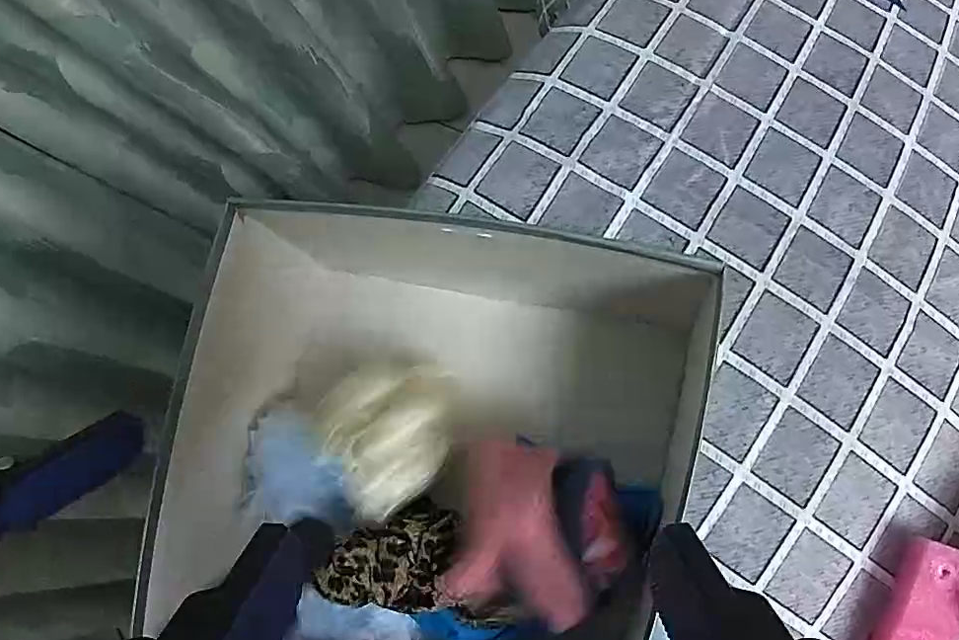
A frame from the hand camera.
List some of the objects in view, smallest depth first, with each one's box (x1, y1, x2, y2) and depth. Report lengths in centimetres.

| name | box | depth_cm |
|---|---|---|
| pink cloth | [438, 440, 590, 632] | 21.6 |
| blue cloth | [616, 484, 663, 558] | 22.6 |
| light blue cloth | [247, 407, 352, 535] | 26.2 |

